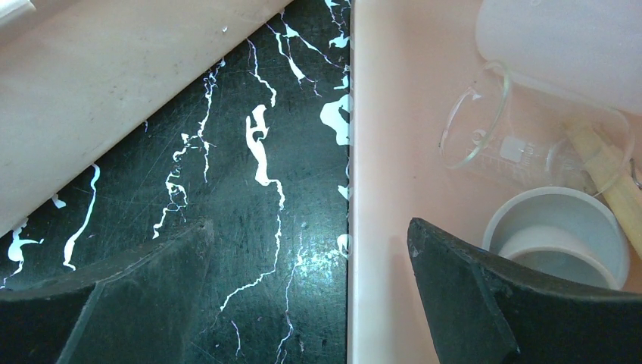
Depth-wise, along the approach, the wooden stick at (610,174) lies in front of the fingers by 31 mm.
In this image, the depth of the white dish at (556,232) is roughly 155 mm.
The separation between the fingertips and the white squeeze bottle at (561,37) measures 201 mm.
